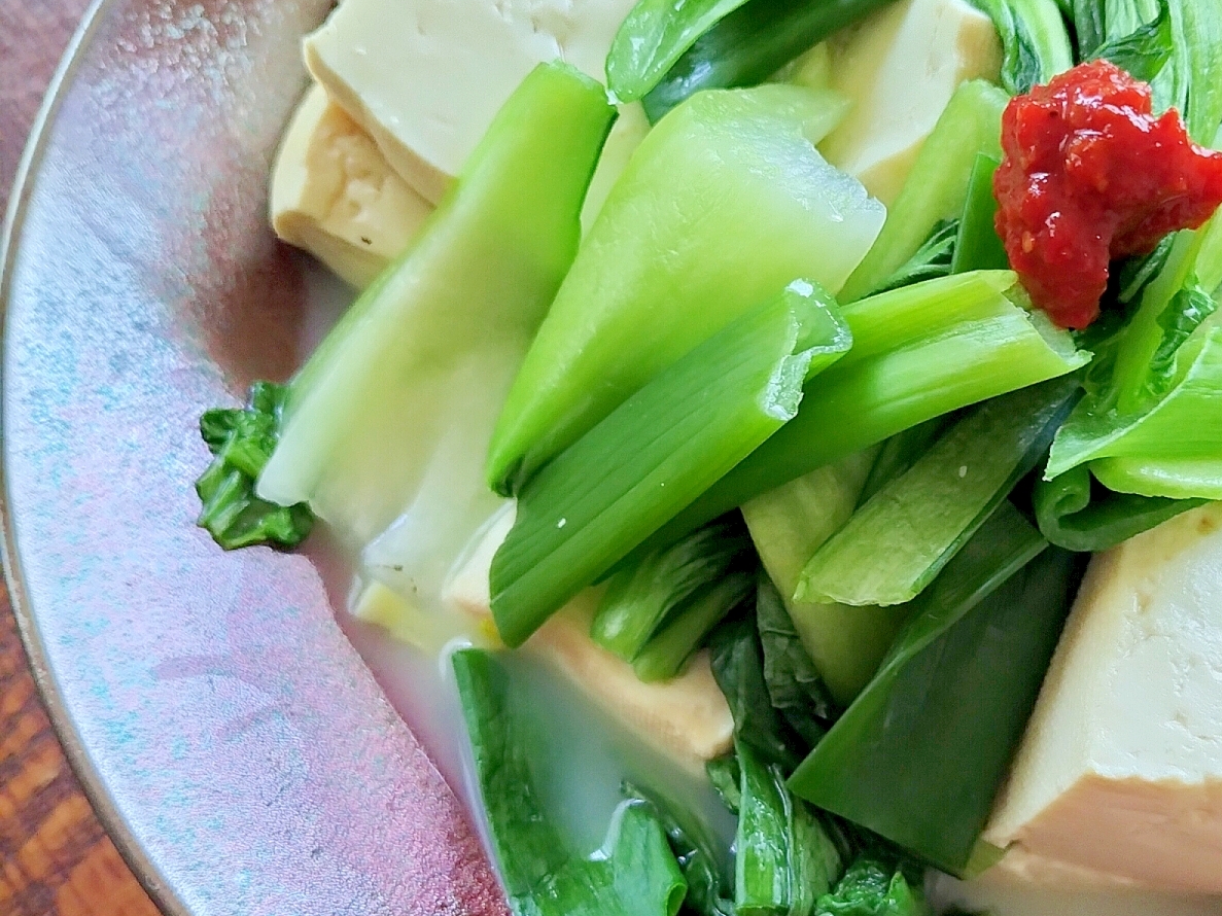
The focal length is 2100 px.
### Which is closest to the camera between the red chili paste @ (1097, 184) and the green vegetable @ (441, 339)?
The red chili paste.

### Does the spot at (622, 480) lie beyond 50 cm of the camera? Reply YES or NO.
NO.

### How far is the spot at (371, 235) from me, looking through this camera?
Approx. 29.8 cm.

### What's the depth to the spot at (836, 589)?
Approx. 25.8 cm.

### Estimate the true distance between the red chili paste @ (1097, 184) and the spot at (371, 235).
Approx. 10.9 cm.

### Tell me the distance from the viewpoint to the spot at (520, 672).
Approx. 28.5 cm.

